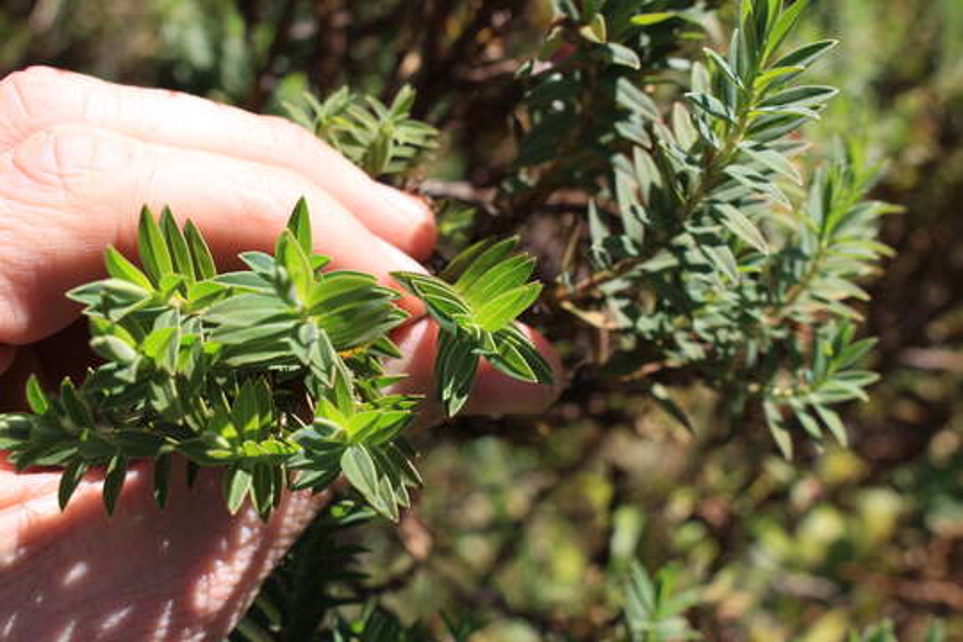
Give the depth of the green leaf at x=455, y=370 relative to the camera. 8.2 inches
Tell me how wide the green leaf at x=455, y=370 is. 0.3 inches
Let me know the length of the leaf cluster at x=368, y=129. 1.3 inches
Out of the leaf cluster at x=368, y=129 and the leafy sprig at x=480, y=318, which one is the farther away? the leaf cluster
